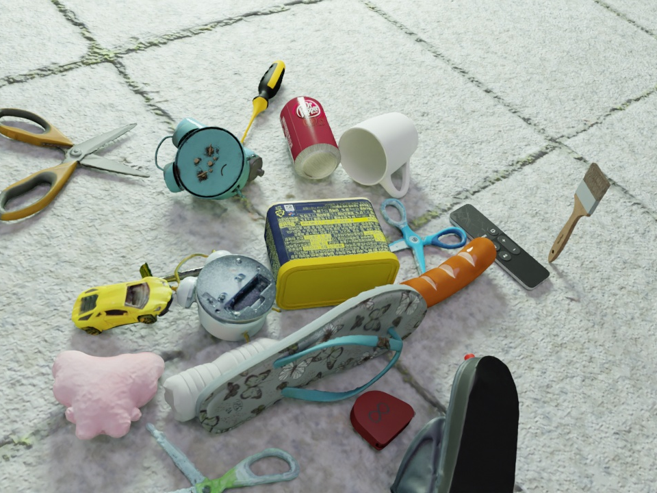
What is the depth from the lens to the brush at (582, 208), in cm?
77.2
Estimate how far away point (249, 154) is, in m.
0.800
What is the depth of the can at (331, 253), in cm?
72.0
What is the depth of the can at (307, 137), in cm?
85.0
